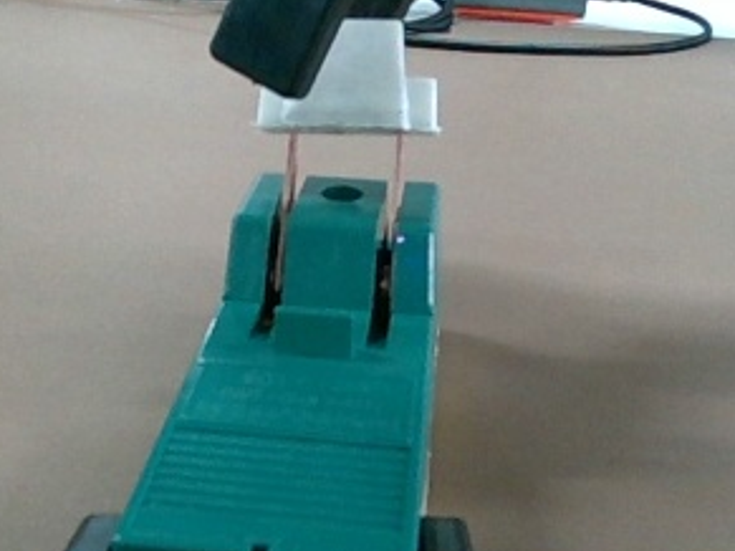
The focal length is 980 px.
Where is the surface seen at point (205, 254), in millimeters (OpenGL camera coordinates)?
(-48, 7, -291)

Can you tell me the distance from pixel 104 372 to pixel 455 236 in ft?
0.411

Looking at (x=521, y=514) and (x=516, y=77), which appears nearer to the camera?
(x=521, y=514)

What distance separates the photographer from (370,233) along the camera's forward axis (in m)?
0.193

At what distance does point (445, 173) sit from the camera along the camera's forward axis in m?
0.364

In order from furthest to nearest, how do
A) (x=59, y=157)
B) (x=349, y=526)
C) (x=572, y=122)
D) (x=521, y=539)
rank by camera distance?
1. (x=572, y=122)
2. (x=59, y=157)
3. (x=521, y=539)
4. (x=349, y=526)

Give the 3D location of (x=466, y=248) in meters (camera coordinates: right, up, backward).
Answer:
(0.030, 0.008, -0.303)

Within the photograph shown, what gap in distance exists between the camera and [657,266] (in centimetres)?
29.7

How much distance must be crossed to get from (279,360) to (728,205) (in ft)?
0.731

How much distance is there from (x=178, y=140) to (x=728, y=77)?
0.299 m

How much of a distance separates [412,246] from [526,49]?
37.2 cm

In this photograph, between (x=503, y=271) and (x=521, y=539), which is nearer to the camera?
(x=521, y=539)

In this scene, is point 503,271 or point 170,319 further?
point 503,271

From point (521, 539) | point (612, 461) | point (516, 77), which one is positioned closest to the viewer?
point (521, 539)

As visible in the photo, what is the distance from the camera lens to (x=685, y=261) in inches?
11.87

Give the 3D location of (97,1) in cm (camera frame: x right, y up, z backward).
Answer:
(-17.5, 17.8, -62.5)

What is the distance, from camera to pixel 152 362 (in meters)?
0.235

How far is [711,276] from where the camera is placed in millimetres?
293

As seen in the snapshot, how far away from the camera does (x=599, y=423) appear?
0.726 ft

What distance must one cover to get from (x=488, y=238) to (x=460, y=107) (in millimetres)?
143

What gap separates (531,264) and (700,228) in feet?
0.227

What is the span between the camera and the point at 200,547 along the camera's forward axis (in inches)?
5.42

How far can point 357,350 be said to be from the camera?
0.183 metres
